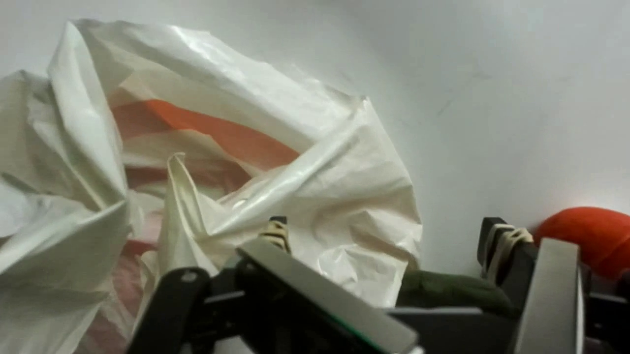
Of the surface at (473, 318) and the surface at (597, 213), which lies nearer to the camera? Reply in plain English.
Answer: The nearer to the camera, of the surface at (473, 318) and the surface at (597, 213), is the surface at (473, 318).
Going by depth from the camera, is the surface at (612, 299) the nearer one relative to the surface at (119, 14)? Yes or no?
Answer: yes
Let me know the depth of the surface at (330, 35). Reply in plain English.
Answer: The camera depth at the surface at (330, 35) is 0.235 metres.
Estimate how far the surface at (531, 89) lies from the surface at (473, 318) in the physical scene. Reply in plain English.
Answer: A string stretched from the surface at (473, 318) to the surface at (531, 89) would measure 0.207 metres.
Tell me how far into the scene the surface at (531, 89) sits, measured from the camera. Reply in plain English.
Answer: The depth of the surface at (531, 89) is 0.243 metres.
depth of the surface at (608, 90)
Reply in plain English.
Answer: The surface at (608, 90) lies at roughly 0.243 metres from the camera.
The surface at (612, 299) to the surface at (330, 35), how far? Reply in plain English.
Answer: The Euclidean distance from the surface at (612, 299) to the surface at (330, 35) measures 0.198 metres.
